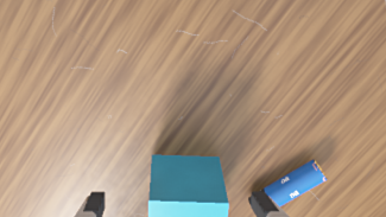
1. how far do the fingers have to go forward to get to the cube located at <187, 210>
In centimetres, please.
The cube located at <187, 210> is 5.4 cm ahead.
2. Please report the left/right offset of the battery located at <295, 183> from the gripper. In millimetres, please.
78 mm right, approximately.
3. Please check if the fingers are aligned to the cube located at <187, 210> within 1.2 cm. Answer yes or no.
No
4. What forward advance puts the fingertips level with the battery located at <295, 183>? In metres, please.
0.084 m from the fingertips.
